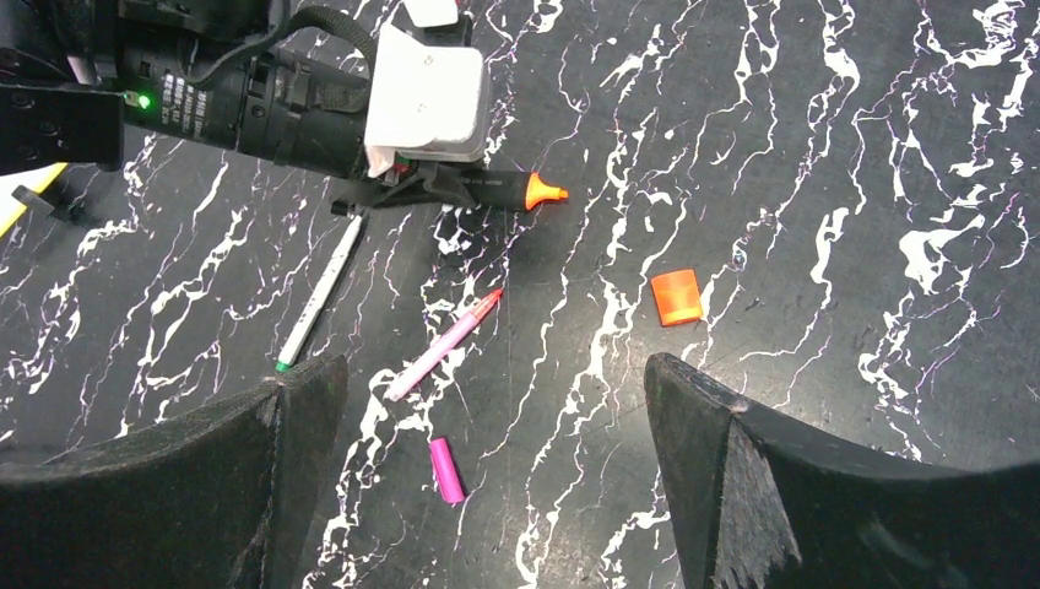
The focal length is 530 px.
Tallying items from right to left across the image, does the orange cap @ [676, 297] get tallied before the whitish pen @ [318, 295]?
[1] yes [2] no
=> [1] yes
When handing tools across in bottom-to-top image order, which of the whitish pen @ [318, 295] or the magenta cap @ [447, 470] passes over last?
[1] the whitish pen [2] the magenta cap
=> [1] the whitish pen
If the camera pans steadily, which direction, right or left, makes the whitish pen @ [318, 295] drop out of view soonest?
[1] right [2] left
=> [1] right
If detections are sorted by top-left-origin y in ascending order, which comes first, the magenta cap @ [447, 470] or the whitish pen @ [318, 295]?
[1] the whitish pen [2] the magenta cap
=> [1] the whitish pen
